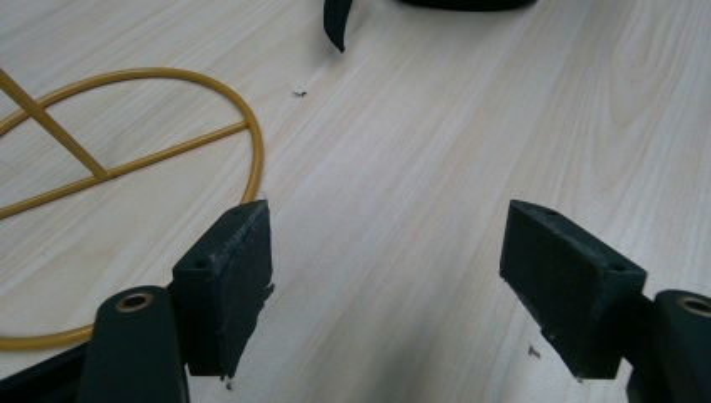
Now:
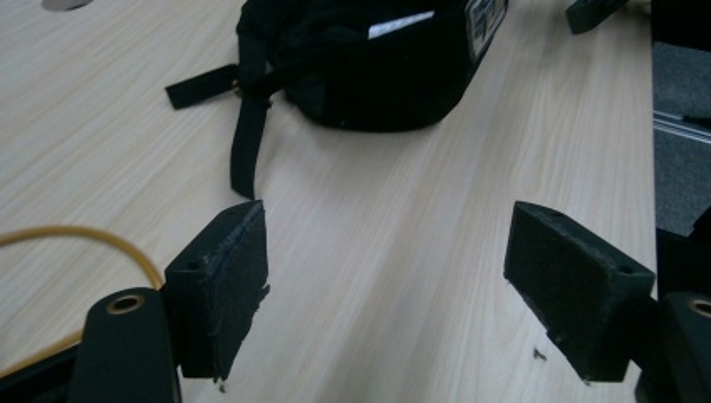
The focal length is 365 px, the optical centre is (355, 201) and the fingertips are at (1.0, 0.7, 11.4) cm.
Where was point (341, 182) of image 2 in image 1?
[418, 62]
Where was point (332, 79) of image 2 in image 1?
out of view
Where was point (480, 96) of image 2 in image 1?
out of view
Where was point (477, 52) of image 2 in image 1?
out of view
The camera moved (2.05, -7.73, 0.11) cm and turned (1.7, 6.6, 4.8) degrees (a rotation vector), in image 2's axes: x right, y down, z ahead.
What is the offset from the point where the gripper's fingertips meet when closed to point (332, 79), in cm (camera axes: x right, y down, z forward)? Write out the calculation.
Match in image 1: out of view, so can't triangulate
Depth by eye ~ 21.3 cm
Right of the camera = (x - centre x) * depth / focal length = (332 - 355) * 21.3 / 365 = -1.3 cm
Down from the camera = (y - centre y) * depth / focal length = (79 - 201) * 21.3 / 365 = -7.1 cm
Offset = (right, down, depth) - fingertips = (-1.3, -7.1, 21.3) - (1.0, 0.7, 11.4) = (-2.3, -7.8, 9.9) cm
Between the fingers? no
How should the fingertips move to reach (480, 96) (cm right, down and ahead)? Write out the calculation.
Match in image 1: out of view, so can't triangulate
Depth by eye ~ 27.4 cm
Right of the camera = (x - centre x) * depth / focal length = (480 - 355) * 27.4 / 365 = 9.4 cm
Down from the camera = (y - centre y) * depth / focal length = (96 - 201) * 27.4 / 365 = -7.9 cm
Offset = (right, down, depth) - fingertips = (9.4, -7.9, 27.4) - (1.0, 0.7, 11.4) = (8.4, -8.6, 16.0) cm
Between the fingers? no
